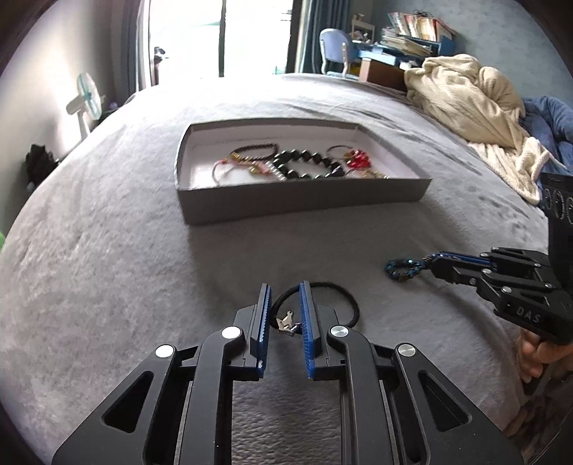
Prompt: Tell me the distance from the camera to the point at (x=442, y=270). I need it in cm. Answer in JSON.
Response: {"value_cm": 14.5}

Prompt: Tell me the distance from the camera to the point at (x=200, y=334). I need it in cm. Answer in JSON.
Response: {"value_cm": 11.4}

Prompt: Tell me the distance from the camera to the point at (x=434, y=77). I need it in cm. Answer in JSON.
Response: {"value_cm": 74.0}

Prompt: Tell me the distance from the camera to the point at (x=115, y=165). I need it in cm. Answer in JSON.
Response: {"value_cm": 24.7}

Prompt: Tell me the distance from the camera to the point at (x=435, y=247). I need it in cm. Answer in JSON.
Response: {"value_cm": 19.7}

Prompt: Tell me the distance from the camera to the point at (x=124, y=131). I need it in cm. Answer in JSON.
Response: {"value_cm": 34.4}

